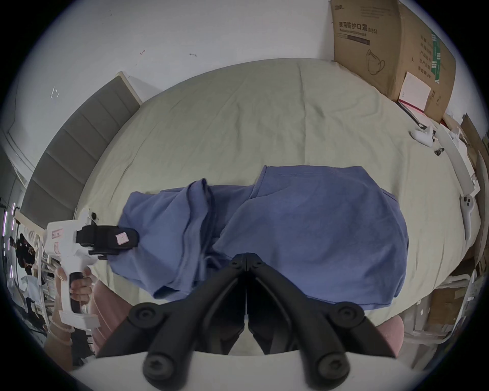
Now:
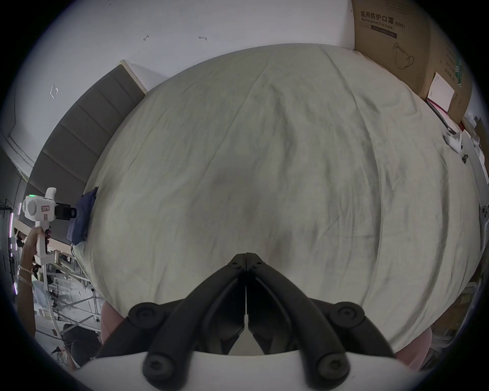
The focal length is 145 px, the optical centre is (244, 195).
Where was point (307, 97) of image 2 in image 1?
[262, 112]
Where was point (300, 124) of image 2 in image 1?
[249, 135]
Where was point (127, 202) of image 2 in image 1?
[124, 197]
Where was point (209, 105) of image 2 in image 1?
[189, 121]
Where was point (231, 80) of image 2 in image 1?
[209, 98]
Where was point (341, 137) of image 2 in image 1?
[279, 142]
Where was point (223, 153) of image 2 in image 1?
[192, 159]
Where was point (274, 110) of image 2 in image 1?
[234, 125]
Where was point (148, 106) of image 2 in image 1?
[142, 118]
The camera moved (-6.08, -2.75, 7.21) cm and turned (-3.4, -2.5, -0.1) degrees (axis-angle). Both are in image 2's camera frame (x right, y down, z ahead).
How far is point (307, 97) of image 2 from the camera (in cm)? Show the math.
Same point in image 1: (262, 112)
Lens distortion: too large to triangulate
Depth by eye ≈ 21.2 cm
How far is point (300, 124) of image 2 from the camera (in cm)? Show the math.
Same point in image 1: (249, 135)
Lens distortion: too large to triangulate
Depth by eye ≈ 18.7 cm
